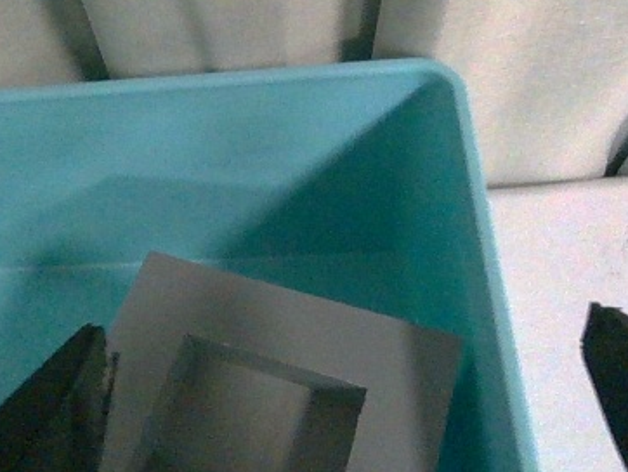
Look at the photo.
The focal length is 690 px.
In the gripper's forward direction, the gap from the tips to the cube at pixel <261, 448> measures 3.7 cm.
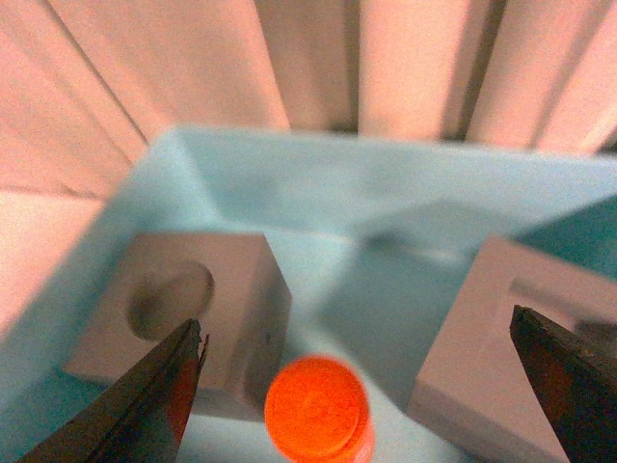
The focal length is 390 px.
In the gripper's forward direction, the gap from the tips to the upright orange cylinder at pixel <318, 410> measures 2.6 cm.
